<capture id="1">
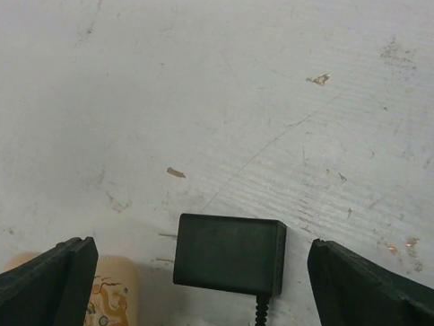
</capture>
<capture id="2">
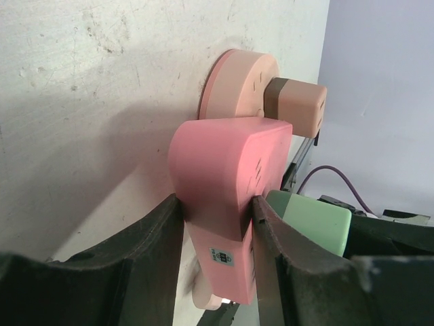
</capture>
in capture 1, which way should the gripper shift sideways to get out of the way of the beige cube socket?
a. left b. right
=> b
